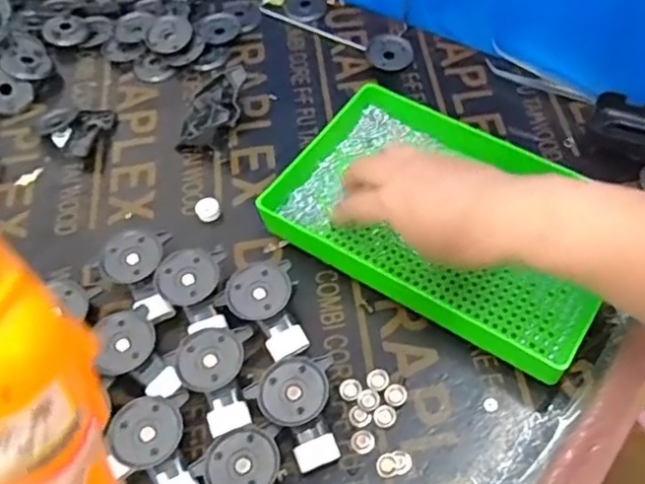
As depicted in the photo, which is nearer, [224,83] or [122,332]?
[122,332]

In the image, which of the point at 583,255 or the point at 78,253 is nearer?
the point at 583,255

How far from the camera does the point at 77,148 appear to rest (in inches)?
21.68

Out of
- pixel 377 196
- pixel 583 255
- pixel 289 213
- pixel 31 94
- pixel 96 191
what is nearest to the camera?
pixel 583 255

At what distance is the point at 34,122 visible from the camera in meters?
0.583

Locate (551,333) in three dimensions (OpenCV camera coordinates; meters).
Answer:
(0.155, 0.062, 0.402)

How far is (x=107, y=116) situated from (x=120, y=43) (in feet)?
0.311

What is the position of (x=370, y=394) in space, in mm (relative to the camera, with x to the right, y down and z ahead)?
(32, 100, 404)

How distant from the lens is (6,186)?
21.75 inches

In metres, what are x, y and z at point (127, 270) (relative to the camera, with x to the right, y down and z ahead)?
(-0.134, 0.021, 0.458)

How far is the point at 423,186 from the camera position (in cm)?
38.9

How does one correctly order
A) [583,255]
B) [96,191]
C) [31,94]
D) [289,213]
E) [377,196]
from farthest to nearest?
[31,94] → [96,191] → [289,213] → [377,196] → [583,255]

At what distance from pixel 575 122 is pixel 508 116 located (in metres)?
0.057

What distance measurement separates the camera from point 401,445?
0.386 metres

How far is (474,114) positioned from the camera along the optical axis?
53.8cm

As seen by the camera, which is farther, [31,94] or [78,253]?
[31,94]

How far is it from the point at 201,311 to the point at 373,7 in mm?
348

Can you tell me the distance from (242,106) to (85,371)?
450mm

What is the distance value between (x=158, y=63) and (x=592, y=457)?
0.497 m

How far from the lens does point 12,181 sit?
0.556 meters

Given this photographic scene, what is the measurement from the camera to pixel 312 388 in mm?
391

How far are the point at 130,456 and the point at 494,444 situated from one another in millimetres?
221

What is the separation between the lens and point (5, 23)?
2.154ft
